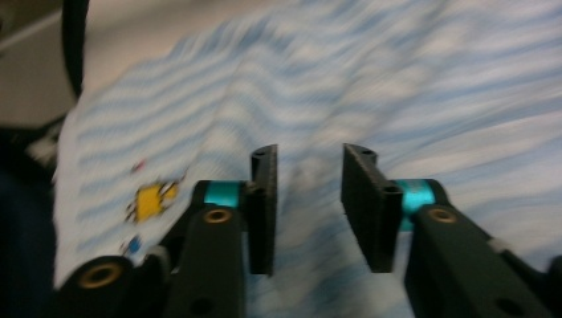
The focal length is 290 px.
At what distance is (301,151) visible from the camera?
0.145 metres

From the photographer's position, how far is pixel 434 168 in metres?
0.122

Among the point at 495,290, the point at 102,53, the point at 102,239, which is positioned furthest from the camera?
the point at 102,53

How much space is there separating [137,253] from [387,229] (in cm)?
12.0

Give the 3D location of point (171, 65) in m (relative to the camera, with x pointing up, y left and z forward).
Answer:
(0.071, 0.083, 0.220)

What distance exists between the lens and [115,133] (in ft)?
0.641

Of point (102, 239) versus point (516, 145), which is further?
point (102, 239)

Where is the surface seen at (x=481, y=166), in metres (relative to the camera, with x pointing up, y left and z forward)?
(-0.003, -0.083, 0.118)

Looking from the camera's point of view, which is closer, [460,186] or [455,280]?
[455,280]

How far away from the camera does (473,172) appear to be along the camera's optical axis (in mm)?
117

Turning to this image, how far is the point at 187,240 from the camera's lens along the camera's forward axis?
0.201 ft

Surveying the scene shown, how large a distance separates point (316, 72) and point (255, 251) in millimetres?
125

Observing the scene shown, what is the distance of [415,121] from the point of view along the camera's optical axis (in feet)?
0.449

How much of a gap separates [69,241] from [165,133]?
0.258ft

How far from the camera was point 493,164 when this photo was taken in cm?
11.6

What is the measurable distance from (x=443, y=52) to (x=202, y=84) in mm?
148

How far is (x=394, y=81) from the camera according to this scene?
6.02 inches

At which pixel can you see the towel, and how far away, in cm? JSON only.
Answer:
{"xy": [371, 86], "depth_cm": 15.5}
